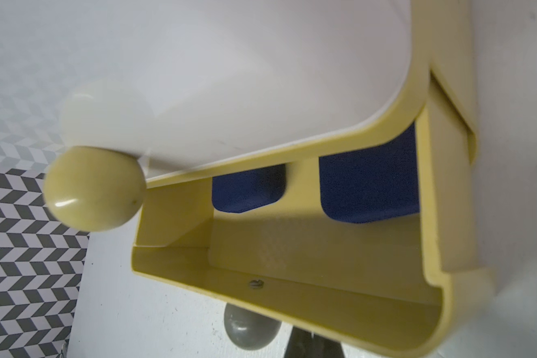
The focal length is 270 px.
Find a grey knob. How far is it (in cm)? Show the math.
Position in the image: (258, 329)
Endpoints: (223, 321), (273, 339)
Size in pixels = sqrt((273 - 223)^2 + (339 - 321)^2) = 53 px
Real size ≈ 2.6 cm
Distance = focal length * real size / size in pixels = 270 * 2.6 / 53 = 13.2 cm
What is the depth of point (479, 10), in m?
0.114
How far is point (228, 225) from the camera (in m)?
0.205
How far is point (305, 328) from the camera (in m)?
0.084
